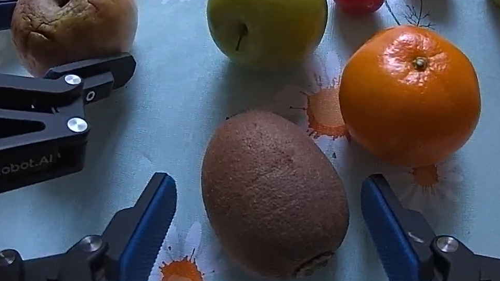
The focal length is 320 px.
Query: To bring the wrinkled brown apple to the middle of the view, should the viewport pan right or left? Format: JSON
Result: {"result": "left"}
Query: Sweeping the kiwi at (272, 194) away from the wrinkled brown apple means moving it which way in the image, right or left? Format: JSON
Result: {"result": "right"}
